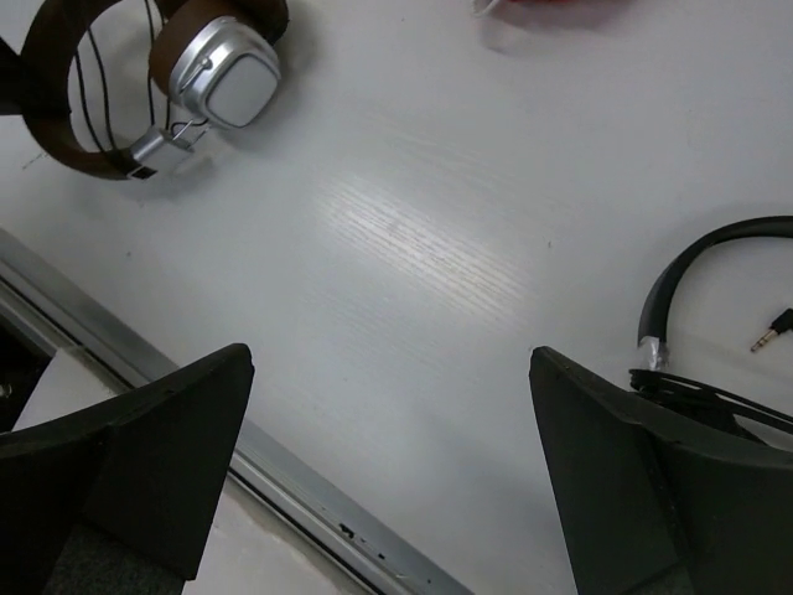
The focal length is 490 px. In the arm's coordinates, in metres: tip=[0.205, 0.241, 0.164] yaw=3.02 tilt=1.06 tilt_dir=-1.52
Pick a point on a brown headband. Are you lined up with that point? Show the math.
Brown headband: at (62, 21)
Spot straight below the gripper: (474, 364)
Gap right in the picture ≈ -0.281 m
Gap up in the picture ≈ 0.243 m
Picture right, in the arm's axes = (cos(yaw), sin(yaw)) = (cos(3.02), sin(3.02)) = (-0.993, 0.121)
Picture up, in the arm's axes = (-sin(yaw), cos(yaw)) = (-0.121, -0.993)
Move = gap right × picture right + gap up × picture up = -0.281 × (-0.993, 0.121) + 0.243 × (-0.121, -0.993) = (0.250, -0.275) m
Target = tip + move = (0.205, 0.241) + (0.250, -0.275) = (0.455, -0.034) m
Length of the move = √(0.250² + (-0.275)²) = 0.372 m
Lined up (within 0.02 m)? 0.372 ≥ 0.02, so no
